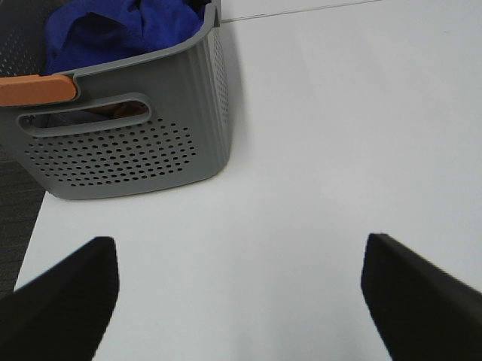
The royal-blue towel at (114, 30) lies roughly 43.9 centimetres from the fingertips.
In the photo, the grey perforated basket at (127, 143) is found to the left of the gripper.
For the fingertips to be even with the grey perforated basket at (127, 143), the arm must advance 26.1 centimetres.
